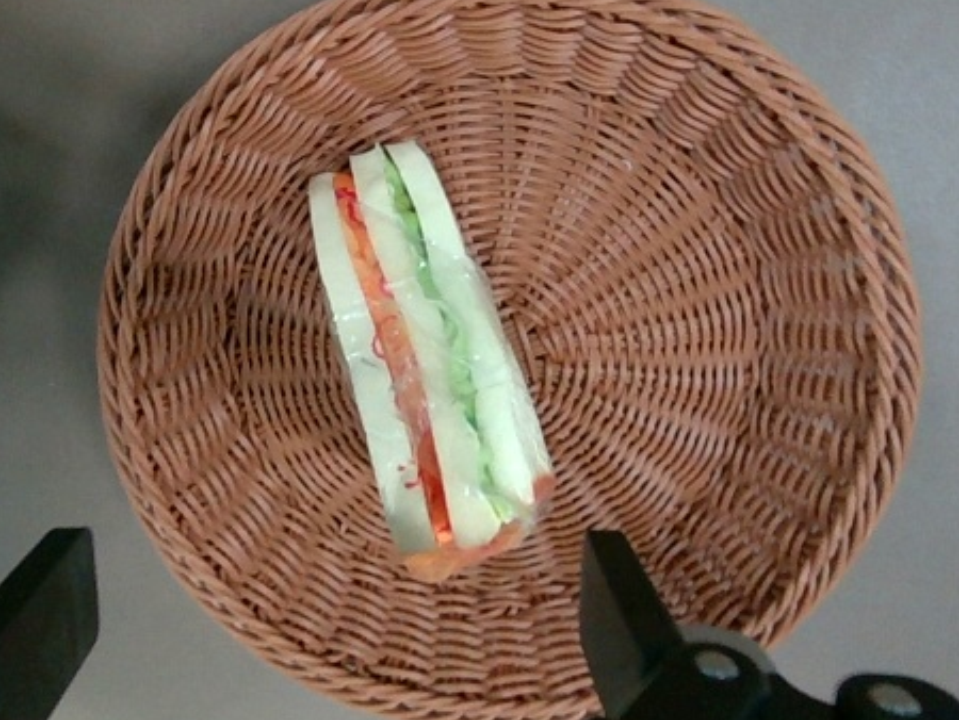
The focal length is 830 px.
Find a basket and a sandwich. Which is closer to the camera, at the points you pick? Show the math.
Basket: at (721, 288), depth ≈ 32.1 cm
Sandwich: at (431, 382), depth ≈ 25.1 cm
Compare the depths: 25.1 < 32.1
Answer: sandwich
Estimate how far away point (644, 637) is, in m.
0.114
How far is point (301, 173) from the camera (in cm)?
32.6
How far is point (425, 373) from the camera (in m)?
0.253
